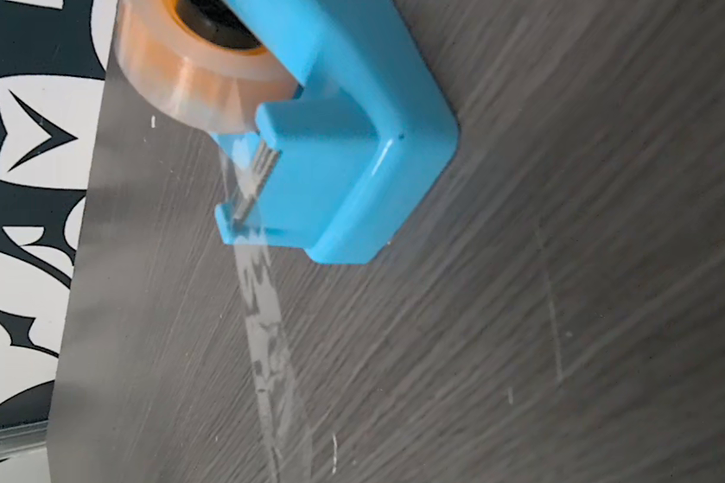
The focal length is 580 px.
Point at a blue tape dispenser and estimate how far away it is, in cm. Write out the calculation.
Pixel: (266, 46)
Opposite edges: (171, 117), (390, 0)
Size in pixels = √((390 - 171)² + (117 - 0)²) = 248 px
Real size ≈ 6.1 cm
Depth = focal length · real size / size in pixels = 580 · 6.1 / 248 = 14.3 cm
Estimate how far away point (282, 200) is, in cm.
13.1
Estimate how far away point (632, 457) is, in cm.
9.8
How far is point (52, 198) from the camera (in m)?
0.558
